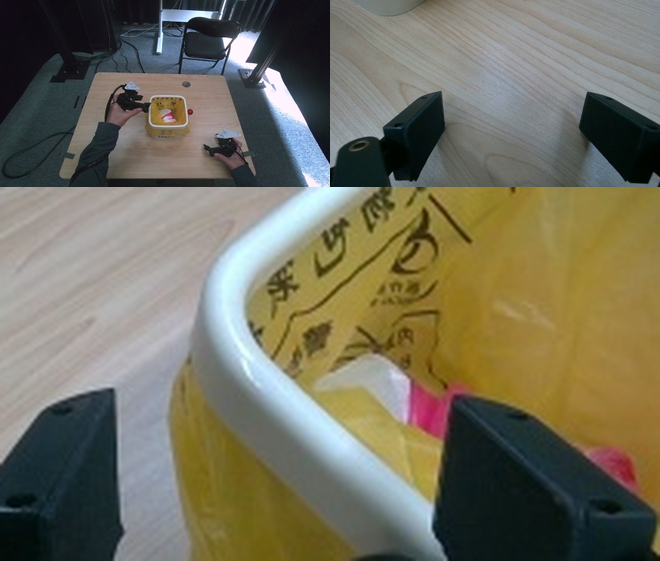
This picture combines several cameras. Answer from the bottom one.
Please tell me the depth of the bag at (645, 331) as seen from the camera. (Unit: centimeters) 23.7 centimeters.
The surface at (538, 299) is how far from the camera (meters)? 0.248 meters.
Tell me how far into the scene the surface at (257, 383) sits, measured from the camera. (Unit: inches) 4.9 inches.
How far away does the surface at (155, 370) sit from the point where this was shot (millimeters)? 295 millimeters.
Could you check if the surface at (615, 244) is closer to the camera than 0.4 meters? Yes.
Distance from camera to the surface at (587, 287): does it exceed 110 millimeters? Yes.
